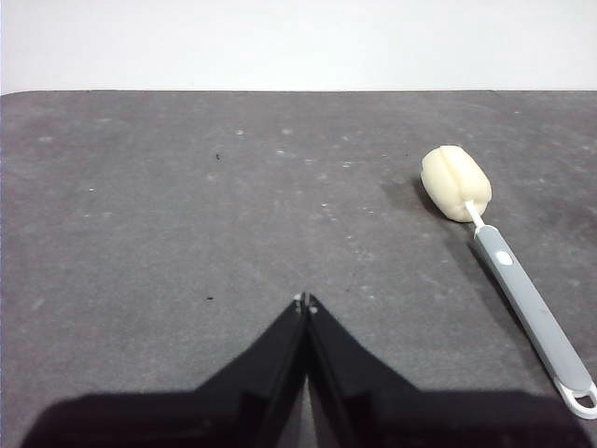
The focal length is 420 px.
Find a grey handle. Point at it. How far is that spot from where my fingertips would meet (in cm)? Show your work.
Where the fingertips would meet: at (305, 310), depth ≈ 13.3 cm
Grey handle: at (552, 344), depth ≈ 26.3 cm
Ahead = object depth - fingertip depth = 26.3 - 13.3 = 13.0 cm
Right of the fingertips ≈ 15.3 cm
Down from the fingertips ≈ 4.7 cm
Straight-line distance = √(ahead² + right² + down²) = √(13.0² + 15.3² + 4.7²) = 20.6 cm
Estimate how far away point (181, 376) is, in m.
0.245
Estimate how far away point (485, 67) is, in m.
0.759
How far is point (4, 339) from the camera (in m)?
0.261
